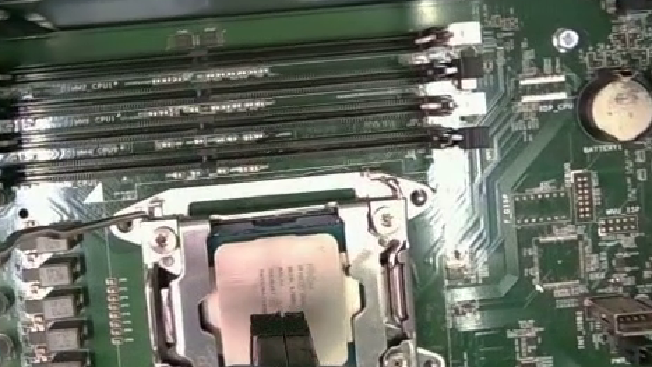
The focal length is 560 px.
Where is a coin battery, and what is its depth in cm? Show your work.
Position in the image: (616, 106)
Endpoints: (615, 70), (615, 141)
Size in the image = 141 - 70 = 71 px
True size ≈ 2.2 cm
Distance = focal length · true size / size in the image = 560 · 2.2 / 71 = 17.4 cm
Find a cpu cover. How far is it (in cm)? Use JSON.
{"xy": [183, 290], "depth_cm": 16.8}
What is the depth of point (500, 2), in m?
0.177
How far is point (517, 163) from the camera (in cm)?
17.9
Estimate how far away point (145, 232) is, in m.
0.171
